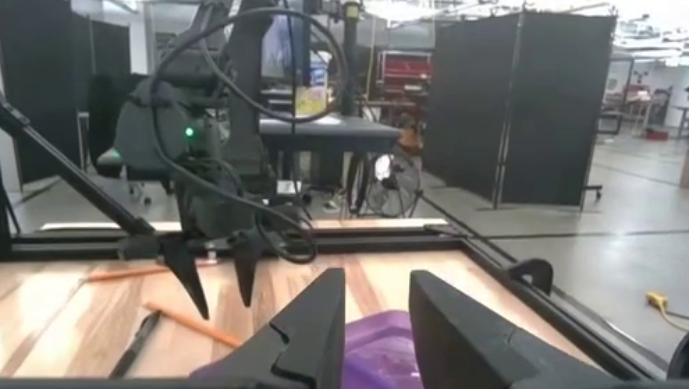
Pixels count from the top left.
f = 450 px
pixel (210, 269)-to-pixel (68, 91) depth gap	2.85 metres
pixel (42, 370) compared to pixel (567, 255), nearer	pixel (42, 370)
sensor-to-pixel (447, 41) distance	4.49 metres
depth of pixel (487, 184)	4.09 metres
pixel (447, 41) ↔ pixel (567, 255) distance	2.44 metres
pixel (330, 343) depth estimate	0.07 metres
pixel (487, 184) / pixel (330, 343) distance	4.22 metres
